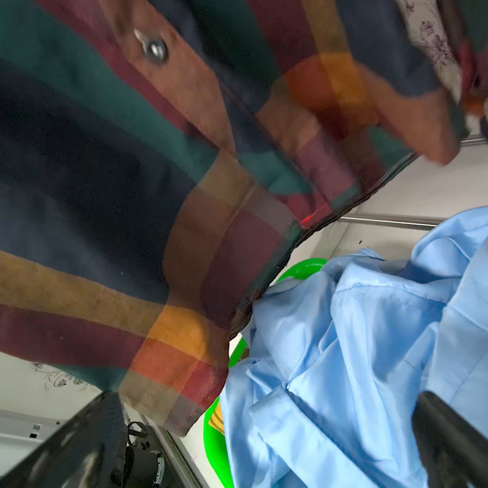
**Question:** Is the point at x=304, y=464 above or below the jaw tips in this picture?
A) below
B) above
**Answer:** A

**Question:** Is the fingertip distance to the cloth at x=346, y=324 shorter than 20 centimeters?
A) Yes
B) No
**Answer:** A

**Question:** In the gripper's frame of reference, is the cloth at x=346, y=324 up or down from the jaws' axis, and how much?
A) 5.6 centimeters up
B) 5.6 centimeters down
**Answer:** B

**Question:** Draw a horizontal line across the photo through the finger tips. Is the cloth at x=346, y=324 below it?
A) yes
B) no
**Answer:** B

